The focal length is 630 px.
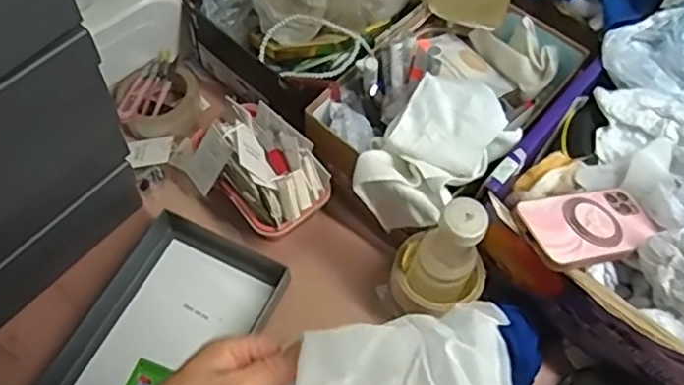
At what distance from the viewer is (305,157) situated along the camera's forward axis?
0.673 metres

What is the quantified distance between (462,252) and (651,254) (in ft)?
0.543

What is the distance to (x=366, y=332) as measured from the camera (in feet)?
1.277

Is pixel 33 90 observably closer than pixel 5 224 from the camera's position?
Yes

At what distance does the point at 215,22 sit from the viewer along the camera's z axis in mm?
771

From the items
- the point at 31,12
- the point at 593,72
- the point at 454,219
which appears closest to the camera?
the point at 31,12

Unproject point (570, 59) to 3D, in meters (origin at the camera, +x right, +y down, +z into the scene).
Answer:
(0.270, -0.158, 0.754)

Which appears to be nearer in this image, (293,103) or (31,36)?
(31,36)

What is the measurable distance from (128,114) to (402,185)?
0.349 meters

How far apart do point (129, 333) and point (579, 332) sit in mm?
465

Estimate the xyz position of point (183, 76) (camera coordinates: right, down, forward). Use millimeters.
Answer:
(-203, -149, 791)

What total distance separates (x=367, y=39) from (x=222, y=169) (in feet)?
0.757

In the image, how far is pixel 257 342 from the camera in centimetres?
41.5

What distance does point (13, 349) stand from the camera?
65.7cm

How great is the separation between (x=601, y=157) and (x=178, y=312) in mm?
473

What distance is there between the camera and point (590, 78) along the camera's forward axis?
67.2 cm

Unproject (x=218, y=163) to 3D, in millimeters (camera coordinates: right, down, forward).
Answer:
(-136, -32, 684)

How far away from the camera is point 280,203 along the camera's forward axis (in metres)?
0.675

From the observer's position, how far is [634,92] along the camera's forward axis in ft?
2.102

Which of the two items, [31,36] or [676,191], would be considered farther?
[676,191]

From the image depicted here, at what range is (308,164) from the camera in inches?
26.40

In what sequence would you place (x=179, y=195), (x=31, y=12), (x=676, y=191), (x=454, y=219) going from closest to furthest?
(x=31, y=12), (x=454, y=219), (x=676, y=191), (x=179, y=195)

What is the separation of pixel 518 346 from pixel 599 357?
9.8 centimetres
